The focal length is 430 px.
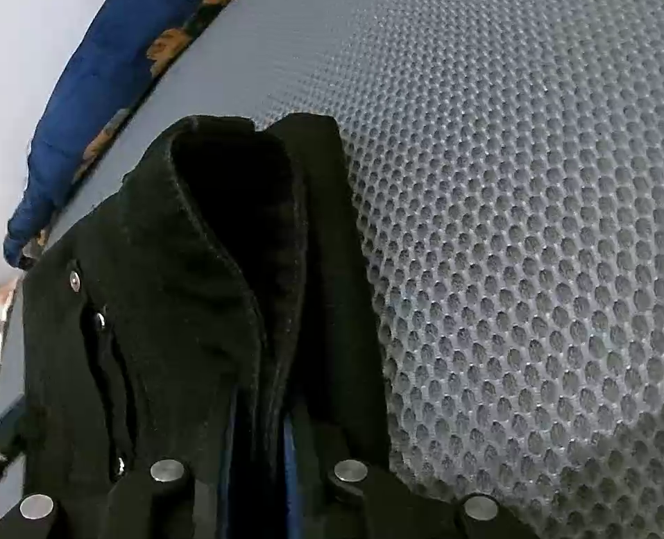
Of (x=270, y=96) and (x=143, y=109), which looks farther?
(x=143, y=109)

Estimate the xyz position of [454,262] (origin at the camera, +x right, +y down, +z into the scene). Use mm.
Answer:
(39, -2, 131)

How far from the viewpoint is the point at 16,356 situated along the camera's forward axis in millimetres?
561

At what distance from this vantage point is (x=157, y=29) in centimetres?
40.1

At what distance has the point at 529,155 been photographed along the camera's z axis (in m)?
0.125

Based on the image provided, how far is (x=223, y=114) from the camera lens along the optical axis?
0.291m

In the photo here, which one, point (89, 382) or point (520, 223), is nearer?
point (520, 223)

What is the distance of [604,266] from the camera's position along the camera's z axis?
9.9 centimetres

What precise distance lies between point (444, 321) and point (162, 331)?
0.306 feet

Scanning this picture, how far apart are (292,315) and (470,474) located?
6.7cm

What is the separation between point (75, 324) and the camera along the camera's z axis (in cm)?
17.4

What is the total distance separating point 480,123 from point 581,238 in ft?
0.193

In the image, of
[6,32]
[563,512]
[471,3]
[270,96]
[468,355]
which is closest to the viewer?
[563,512]

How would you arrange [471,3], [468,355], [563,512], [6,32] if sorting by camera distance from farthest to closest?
[6,32]
[471,3]
[468,355]
[563,512]

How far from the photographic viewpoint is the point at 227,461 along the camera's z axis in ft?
0.267

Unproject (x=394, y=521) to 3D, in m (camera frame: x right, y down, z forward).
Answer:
(0.013, 0.044, 0.066)

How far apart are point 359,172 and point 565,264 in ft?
0.308

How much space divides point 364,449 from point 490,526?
0.186ft

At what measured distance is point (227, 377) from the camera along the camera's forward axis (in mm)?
115

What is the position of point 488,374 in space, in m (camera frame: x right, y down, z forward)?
(0.044, 0.029, 0.111)

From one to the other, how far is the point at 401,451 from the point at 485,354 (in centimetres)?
3.7

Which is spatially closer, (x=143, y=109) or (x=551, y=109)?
(x=551, y=109)

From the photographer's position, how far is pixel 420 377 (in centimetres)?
12.7
